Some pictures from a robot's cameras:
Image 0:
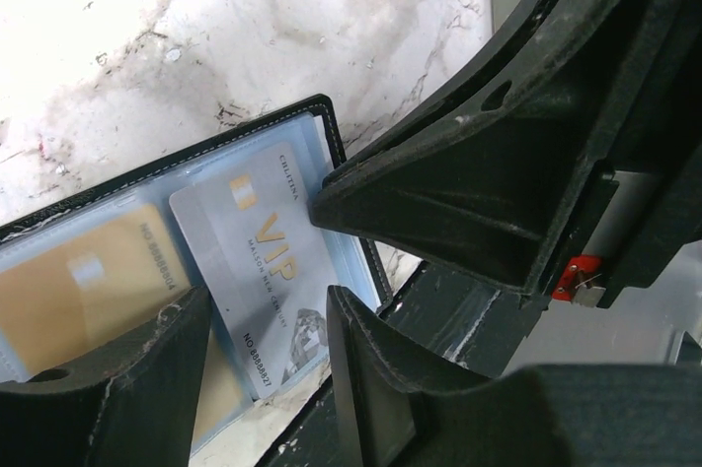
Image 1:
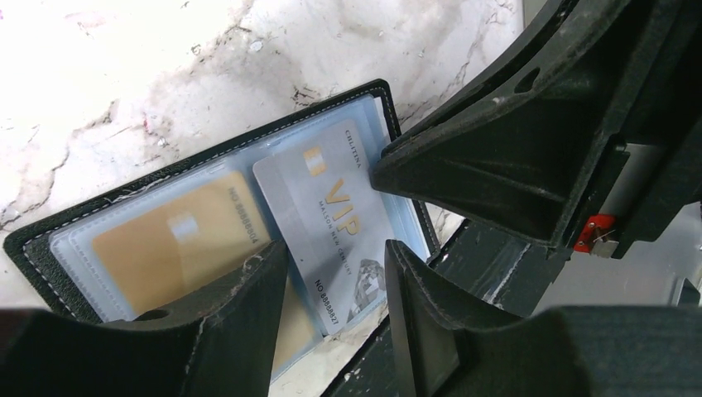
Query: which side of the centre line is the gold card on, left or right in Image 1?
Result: Left.
